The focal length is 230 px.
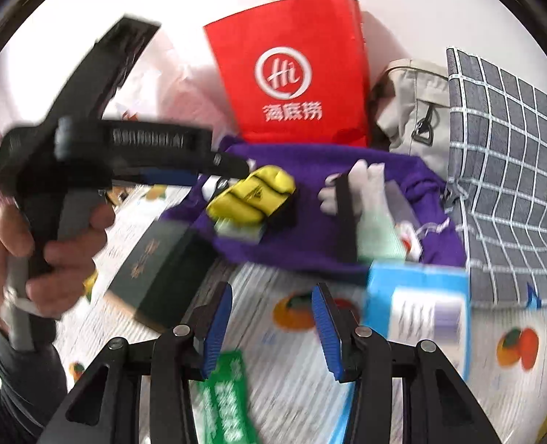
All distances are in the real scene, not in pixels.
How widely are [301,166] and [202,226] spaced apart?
0.181 metres

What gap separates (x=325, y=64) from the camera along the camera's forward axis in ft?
0.812

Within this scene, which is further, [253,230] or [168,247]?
[253,230]

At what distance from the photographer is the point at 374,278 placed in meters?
0.151

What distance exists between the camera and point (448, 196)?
0.215 meters

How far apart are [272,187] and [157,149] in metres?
0.208

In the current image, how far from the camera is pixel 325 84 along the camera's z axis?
271 mm

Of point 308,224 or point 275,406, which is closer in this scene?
point 275,406

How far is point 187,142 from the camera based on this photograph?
96mm

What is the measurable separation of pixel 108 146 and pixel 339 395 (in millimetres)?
230

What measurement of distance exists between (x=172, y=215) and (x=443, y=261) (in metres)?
0.330

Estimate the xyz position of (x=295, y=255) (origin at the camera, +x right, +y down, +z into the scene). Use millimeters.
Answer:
(20, 31, 208)

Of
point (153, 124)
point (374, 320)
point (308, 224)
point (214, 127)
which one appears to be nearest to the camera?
point (153, 124)

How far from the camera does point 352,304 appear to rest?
0.649 ft

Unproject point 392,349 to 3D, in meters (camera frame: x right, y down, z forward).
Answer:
(0.046, 0.048, 0.066)

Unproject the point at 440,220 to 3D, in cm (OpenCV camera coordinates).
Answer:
(18.4, -0.3, 19.8)

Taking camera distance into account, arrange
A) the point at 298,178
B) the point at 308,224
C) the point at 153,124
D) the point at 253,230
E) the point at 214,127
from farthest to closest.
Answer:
the point at 214,127, the point at 298,178, the point at 308,224, the point at 253,230, the point at 153,124

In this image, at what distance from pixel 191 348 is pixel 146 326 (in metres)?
0.149

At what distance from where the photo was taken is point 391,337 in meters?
0.118

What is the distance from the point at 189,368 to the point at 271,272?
185 millimetres

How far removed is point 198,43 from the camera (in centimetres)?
36.3

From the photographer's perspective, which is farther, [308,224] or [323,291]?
[308,224]

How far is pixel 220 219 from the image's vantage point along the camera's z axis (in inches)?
10.52
